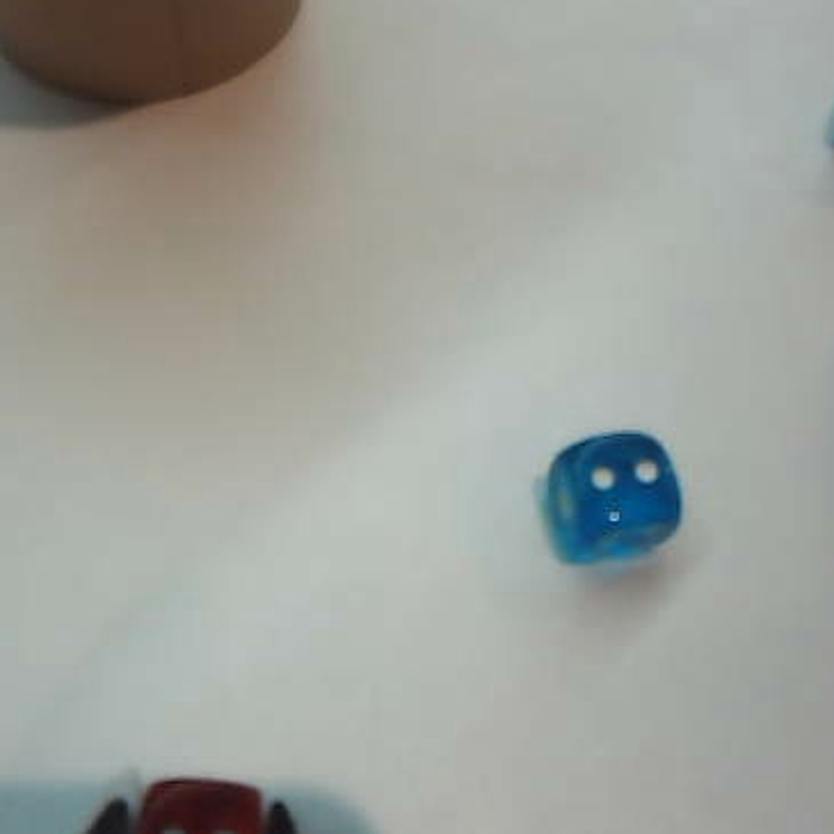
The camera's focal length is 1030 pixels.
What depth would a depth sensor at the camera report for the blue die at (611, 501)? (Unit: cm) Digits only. 11.2
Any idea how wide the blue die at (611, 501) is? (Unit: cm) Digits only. 1.4
